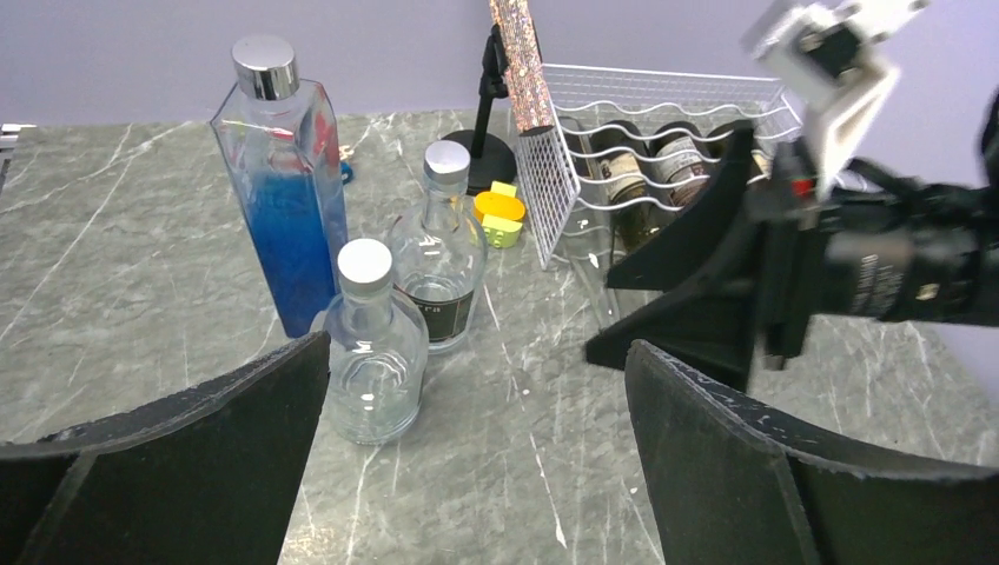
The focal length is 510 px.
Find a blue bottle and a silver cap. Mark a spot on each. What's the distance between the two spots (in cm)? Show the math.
Blue bottle: pixel (276, 120), depth ≈ 30.3 cm
Silver cap: pixel (262, 52), depth ≈ 28.6 cm
Offset in the image plane ≈ 3.4 cm
Depth offset = 30.3 - 28.6 = 1.7 cm
Straight-line distance = √(offset in the image plane² + depth offset²) = √(3.4² + 1.7²) = 3.8 cm
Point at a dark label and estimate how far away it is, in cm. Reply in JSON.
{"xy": [445, 314], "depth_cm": 46.9}
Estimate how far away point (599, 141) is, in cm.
67.6
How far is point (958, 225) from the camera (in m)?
0.211
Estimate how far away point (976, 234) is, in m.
0.207
